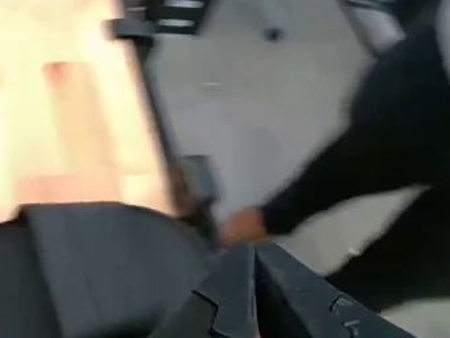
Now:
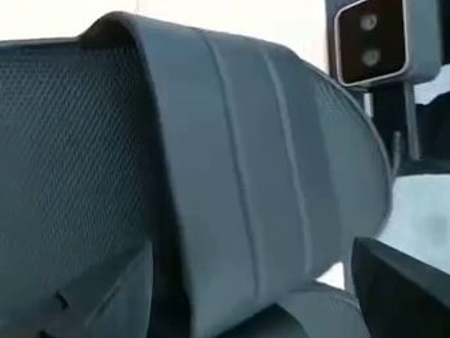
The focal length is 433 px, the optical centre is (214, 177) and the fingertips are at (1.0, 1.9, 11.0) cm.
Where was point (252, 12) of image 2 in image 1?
[109, 185]
